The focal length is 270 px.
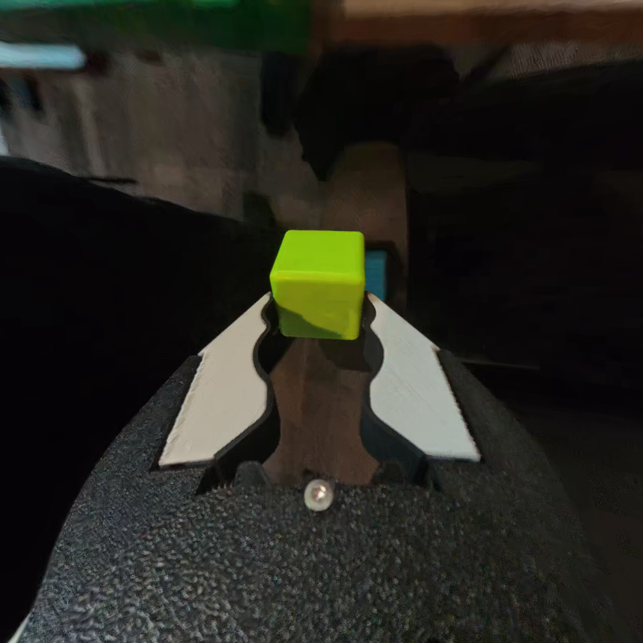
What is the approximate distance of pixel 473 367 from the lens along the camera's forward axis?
440mm

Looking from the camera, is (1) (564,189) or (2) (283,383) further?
(2) (283,383)

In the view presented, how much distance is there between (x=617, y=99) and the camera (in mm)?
335

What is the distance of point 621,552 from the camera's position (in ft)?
0.95

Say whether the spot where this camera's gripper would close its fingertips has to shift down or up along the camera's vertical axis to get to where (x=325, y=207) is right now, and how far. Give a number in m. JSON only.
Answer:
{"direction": "up", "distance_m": 0.098}

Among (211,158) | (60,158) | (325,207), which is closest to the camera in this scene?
(325,207)

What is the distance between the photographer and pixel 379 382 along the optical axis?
0.268 feet

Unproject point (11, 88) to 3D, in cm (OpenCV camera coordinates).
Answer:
(-122.7, -92.1, 106.7)

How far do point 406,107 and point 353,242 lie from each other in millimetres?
407

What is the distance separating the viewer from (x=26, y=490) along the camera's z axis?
0.14 m

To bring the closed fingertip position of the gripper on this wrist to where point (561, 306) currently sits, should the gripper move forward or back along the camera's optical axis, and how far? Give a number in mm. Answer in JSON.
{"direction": "forward", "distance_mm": 166}

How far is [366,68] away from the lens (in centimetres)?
39.0

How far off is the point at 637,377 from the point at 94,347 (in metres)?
0.56

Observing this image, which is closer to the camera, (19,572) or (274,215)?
(19,572)

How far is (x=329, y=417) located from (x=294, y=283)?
1.27 m

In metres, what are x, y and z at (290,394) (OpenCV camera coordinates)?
(-0.153, 0.354, 1.319)

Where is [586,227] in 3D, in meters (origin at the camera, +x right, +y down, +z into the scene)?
(0.335, -0.119, 0.341)

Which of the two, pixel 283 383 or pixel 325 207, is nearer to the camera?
pixel 325 207

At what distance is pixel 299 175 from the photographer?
91.4 cm

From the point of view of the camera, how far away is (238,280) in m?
0.32

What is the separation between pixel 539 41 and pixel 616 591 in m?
0.52

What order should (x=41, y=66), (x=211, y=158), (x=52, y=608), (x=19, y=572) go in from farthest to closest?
1. (x=211, y=158)
2. (x=41, y=66)
3. (x=19, y=572)
4. (x=52, y=608)

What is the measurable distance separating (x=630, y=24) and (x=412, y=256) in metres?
0.28

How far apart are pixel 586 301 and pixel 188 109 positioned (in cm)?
121.1

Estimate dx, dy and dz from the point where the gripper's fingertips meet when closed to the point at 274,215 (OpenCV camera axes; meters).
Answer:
(-0.170, -0.372, 0.833)

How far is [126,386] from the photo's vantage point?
0.628 ft

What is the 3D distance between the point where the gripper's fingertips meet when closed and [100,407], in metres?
0.16
